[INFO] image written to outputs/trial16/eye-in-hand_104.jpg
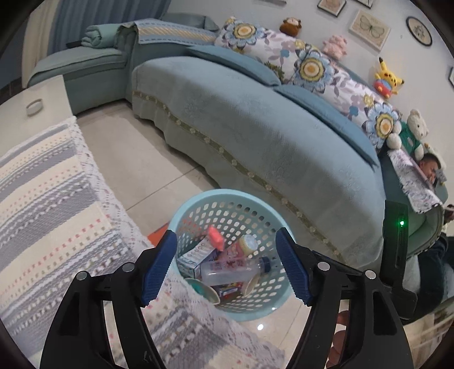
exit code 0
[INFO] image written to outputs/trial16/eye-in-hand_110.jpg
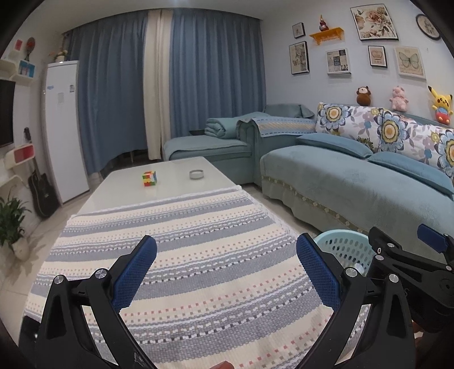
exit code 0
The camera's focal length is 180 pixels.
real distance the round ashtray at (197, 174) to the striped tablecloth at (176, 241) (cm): 46.2
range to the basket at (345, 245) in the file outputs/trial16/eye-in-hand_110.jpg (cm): 46.9
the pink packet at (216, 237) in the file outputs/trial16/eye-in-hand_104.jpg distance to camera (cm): 42.5
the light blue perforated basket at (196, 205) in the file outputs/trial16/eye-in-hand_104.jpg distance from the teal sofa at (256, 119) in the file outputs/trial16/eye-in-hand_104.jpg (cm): 38.0
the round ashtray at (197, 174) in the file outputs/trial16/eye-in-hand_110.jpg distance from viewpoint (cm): 80.9
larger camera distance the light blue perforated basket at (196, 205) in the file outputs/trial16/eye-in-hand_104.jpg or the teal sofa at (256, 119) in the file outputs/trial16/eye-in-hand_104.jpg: teal sofa
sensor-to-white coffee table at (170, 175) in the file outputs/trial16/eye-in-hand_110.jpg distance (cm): 88.6
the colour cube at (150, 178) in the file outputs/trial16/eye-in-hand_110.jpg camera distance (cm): 74.5
